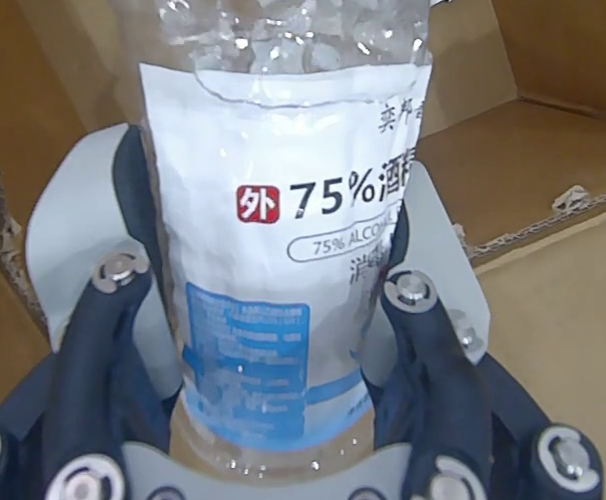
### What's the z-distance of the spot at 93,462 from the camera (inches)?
2.5 in

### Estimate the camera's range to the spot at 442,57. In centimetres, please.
32.3 cm

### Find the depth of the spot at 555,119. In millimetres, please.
283 mm

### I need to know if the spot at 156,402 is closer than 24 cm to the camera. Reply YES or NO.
YES

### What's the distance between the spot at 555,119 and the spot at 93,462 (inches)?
11.8 in

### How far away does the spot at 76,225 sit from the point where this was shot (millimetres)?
101 mm

